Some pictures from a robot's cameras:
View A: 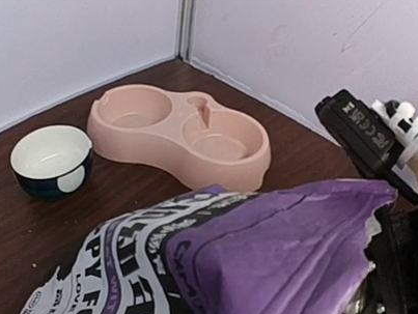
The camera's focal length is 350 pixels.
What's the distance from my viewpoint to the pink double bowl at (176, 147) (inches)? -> 19.2 inches.
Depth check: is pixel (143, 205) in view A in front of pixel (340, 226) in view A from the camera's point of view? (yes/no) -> No.
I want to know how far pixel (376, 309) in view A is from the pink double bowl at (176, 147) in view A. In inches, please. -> 15.0 inches.
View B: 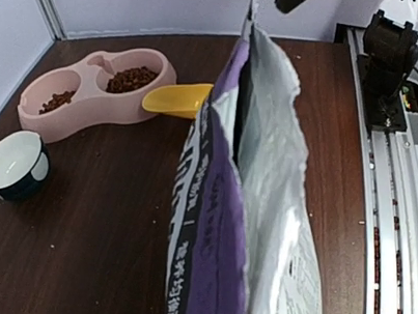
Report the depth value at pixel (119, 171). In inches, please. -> 20.3 inches.
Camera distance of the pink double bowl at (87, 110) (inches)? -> 22.2 inches.
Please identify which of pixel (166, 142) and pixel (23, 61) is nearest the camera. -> Pixel (166, 142).
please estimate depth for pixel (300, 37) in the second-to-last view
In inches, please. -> 25.4 inches.
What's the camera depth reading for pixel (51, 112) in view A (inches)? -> 24.0 inches.
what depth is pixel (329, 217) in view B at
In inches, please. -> 16.9 inches.
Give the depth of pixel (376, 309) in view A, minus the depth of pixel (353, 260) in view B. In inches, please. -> -9.8 inches.
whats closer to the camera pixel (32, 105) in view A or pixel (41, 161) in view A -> Pixel (41, 161) in view A.
